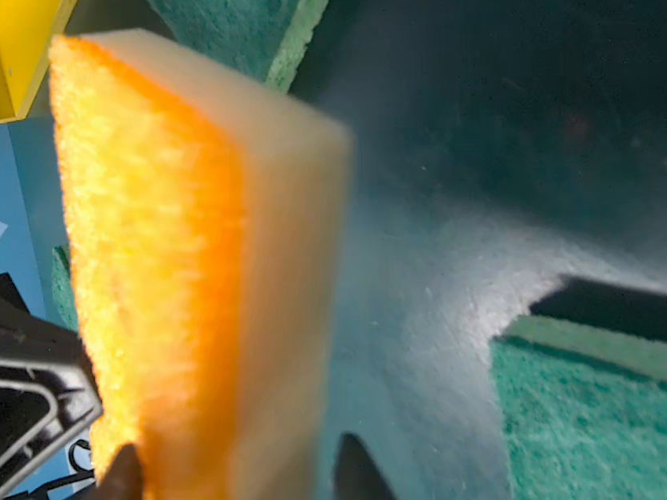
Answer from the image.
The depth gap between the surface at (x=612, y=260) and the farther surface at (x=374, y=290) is 61 mm.
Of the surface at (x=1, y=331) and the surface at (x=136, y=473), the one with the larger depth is the surface at (x=1, y=331).
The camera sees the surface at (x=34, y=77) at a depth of 431 mm.
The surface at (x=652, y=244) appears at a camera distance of 138 mm.
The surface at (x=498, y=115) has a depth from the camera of 151 mm.
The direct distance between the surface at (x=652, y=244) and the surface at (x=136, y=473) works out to 118 mm.
